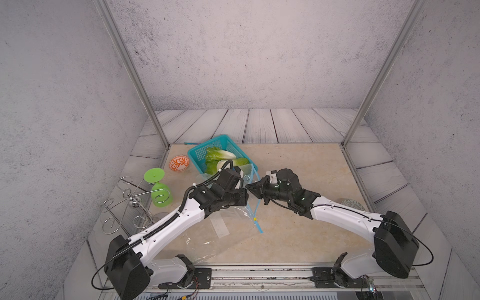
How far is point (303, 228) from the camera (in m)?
0.883
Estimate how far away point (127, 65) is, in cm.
86.1
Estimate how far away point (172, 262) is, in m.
0.593
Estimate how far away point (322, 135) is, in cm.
123.1
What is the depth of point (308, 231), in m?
0.872
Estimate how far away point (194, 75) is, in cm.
93.7
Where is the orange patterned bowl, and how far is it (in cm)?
(179, 163), 111.1 cm
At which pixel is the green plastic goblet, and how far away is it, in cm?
(161, 196), 68.0 cm
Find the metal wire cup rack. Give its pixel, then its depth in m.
(134, 199), 0.650 m
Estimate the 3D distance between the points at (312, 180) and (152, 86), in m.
0.988
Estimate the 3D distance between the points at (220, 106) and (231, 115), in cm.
8.7
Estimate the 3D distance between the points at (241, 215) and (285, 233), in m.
0.248
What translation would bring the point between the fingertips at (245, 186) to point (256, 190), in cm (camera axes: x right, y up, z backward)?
3.8, -0.6, 6.7
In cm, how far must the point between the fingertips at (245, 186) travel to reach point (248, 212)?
10.5
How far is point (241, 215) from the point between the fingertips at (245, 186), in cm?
11.9
